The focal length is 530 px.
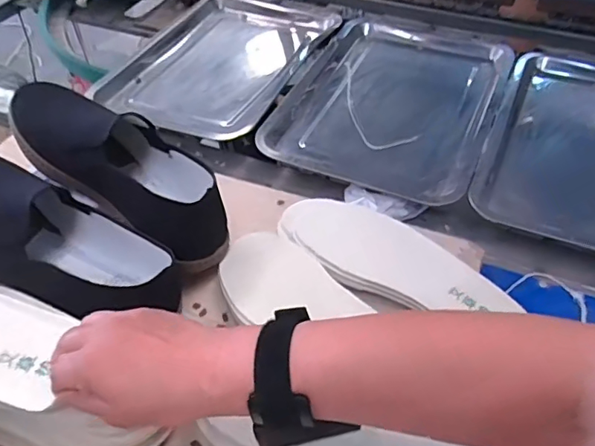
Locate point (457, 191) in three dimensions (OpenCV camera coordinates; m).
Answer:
(0.184, -0.036, 0.599)

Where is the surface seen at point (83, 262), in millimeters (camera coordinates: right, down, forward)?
(-194, 36, 506)

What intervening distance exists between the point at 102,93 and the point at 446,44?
519mm

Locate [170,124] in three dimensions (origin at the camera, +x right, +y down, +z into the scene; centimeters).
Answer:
(-16.7, -13.1, 72.9)

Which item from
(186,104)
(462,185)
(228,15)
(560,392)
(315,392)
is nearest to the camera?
(560,392)

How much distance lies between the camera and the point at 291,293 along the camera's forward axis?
19.60 inches

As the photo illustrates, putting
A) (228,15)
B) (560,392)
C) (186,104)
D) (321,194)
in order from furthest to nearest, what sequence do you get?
(228,15), (186,104), (321,194), (560,392)

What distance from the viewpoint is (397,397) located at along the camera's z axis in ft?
0.910

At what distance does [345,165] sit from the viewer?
0.655 metres

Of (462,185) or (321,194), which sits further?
(321,194)

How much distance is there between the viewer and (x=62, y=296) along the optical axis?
1.442ft

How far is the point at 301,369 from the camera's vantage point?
30.0 centimetres

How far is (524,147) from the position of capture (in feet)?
2.228

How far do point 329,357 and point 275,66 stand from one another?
1.997 ft

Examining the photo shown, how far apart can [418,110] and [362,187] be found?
190mm

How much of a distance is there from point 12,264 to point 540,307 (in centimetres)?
48.8

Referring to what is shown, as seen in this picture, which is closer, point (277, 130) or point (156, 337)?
point (156, 337)

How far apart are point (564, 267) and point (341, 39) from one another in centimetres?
48.6

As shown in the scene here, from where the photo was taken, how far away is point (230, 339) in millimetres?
326

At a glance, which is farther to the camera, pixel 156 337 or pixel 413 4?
pixel 413 4

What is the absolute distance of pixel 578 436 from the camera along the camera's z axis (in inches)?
9.52

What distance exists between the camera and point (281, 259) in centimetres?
52.8

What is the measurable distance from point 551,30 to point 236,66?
0.563 m
